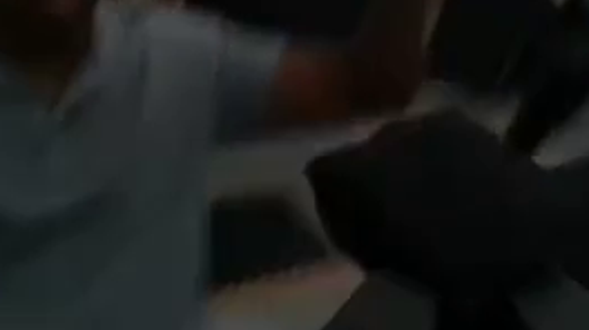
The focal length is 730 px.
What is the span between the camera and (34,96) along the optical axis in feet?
2.459

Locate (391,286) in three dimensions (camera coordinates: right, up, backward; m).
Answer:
(0.011, -0.014, -0.083)

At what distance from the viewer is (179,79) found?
2.589 ft

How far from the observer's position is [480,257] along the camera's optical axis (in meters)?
0.088

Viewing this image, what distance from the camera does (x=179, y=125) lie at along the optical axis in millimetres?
799

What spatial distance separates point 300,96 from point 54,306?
33.4cm

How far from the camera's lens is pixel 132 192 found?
78.9 centimetres

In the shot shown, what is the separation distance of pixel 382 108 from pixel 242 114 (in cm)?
16.4

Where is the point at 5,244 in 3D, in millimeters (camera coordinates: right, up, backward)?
(-280, -77, -754)

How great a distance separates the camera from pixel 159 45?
30.74 inches

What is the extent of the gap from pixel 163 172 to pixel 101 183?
0.066 m

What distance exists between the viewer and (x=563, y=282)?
82mm

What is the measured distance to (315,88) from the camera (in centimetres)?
78.4

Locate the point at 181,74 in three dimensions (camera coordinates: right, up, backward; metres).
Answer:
(-0.117, 0.097, -0.789)

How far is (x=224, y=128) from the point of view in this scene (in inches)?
32.54
